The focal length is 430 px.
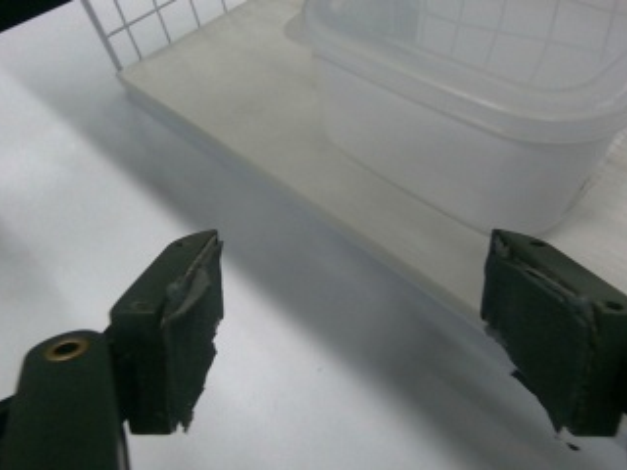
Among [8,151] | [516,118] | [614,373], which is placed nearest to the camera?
[614,373]

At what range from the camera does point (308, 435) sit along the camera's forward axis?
0.15m

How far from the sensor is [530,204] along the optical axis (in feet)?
0.47

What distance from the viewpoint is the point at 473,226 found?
0.545ft

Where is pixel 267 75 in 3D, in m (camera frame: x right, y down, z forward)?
(-0.027, -0.094, 0.251)

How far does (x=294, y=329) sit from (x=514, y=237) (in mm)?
98

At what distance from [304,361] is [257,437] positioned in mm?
31

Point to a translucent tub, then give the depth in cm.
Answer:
[451, 126], 13.5 cm

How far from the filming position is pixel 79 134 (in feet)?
0.86

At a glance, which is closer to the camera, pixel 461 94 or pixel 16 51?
pixel 461 94

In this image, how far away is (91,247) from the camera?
0.21 meters

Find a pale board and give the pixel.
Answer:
[226,108]

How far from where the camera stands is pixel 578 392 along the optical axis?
0.236 ft

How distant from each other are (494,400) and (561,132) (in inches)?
3.59

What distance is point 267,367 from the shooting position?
16.3cm

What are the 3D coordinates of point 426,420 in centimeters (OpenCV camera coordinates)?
(3.9, 6.3, 14.5)

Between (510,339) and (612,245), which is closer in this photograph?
(510,339)

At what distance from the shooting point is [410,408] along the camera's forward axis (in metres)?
0.15

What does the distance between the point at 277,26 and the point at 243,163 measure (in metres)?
0.13
